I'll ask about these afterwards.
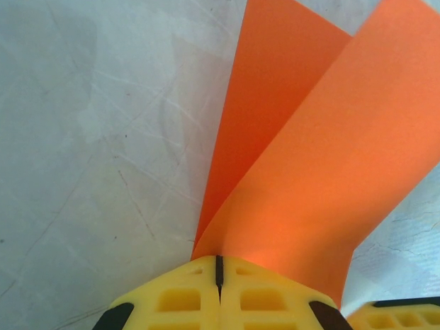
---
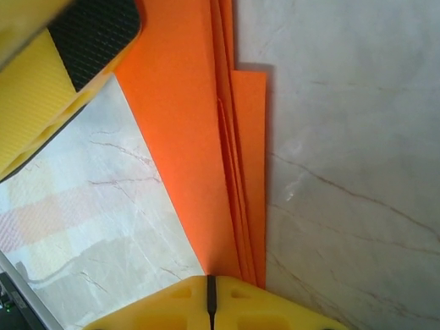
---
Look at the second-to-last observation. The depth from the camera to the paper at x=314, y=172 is 10.6cm.
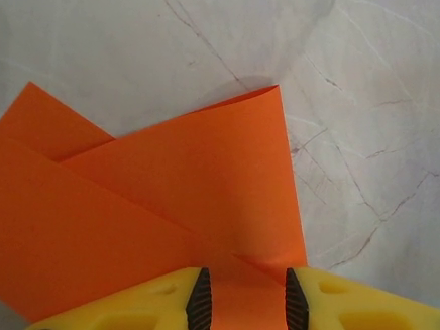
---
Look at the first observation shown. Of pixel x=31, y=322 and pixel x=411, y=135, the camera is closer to pixel x=31, y=322.
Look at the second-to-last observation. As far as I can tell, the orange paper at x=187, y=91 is 7.6cm from the camera.
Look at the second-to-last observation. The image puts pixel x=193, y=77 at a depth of 7.3cm.
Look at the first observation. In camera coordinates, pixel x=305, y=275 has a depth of 12.7cm.
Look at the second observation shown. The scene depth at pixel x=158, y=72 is 7.9cm.
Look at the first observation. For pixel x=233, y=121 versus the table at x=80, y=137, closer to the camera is the table at x=80, y=137.
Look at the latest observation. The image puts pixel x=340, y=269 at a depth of 13.3cm.
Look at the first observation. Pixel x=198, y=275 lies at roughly 7.5cm from the camera.
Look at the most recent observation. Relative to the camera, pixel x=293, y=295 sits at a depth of 8.4cm.
